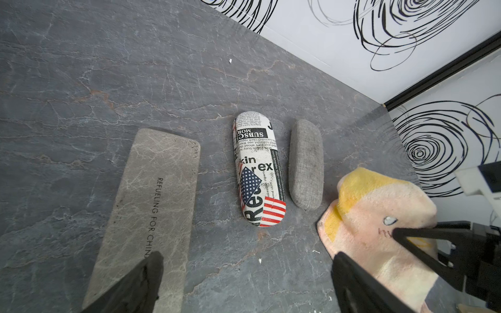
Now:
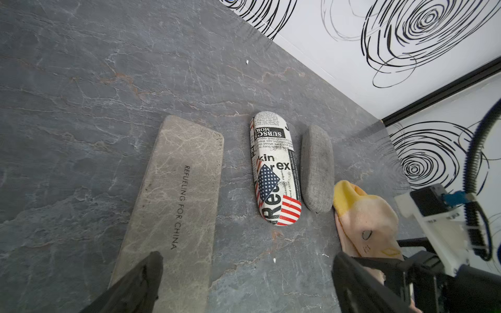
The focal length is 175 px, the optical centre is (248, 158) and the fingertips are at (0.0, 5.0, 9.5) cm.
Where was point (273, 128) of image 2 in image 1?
[255, 129]
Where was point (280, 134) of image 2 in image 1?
[262, 134]
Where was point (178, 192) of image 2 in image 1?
[150, 205]
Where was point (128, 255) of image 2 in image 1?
[100, 271]
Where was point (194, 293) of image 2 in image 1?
[167, 301]
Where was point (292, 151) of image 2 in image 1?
[275, 150]
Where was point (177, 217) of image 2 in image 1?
[150, 230]
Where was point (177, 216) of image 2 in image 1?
[150, 228]
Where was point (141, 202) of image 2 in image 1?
[112, 218]
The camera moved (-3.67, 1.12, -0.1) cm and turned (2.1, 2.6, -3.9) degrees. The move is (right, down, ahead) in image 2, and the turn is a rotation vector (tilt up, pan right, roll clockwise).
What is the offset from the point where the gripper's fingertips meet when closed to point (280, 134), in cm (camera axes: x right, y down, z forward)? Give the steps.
In image 1: (262, 134)
Lens distortion: small
Corrected for the turn = (262, 134) rotated by (-2.1, -2.6, 3.9) degrees = (255, 141)
Parallax in x = 255 - 280 = -25 px
Pixels from centre = 255 - 248 = 7 px
Depth = (focal length * move right - pixels from centre * move ahead) / parallax = (175 * (-3.67) - 7 * (-0.1)) / (-25) = (-642.25 - (-0.7)) / (-25) = -641.55 / (-25) = 25.7 cm
Right of the camera ~ 4.6 cm
Down from the camera ~ -3.3 cm
From the fingertips = (right, down, depth) - fingertips = (4.6, -3.3, 25.7) - (0.0, 5.0, 9.5) = (4.6, -8.3, 16.2) cm
If I closed now, would that point be between the fingertips? no
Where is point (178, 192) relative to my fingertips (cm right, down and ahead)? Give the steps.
In image 1: (150, 205)
Lens distortion: small
Corrected for the turn = (150, 205) rotated by (-2.1, -2.6, 3.9) degrees = (135, 206)
Parallax in x = 135 - 178 = -43 px
Pixels from centre = 135 - 248 = -113 px
Depth = (focal length * move right - pixels from centre * move ahead) / parallax = (175 * (-3.67) - (-113) * (-0.1)) / (-43) = (-642.25 - 11.3) / (-43) = -653.55 / (-43) = 15.2 cm
Right of the camera ~ -6.1 cm
Down from the camera ~ 2.8 cm
From the fingertips = (right, down, depth) - fingertips = (-6.1, 2.8, 15.2) - (0.0, 5.0, 9.5) = (-6.1, -2.2, 5.7) cm
If I closed now, would that point be between the fingertips? no
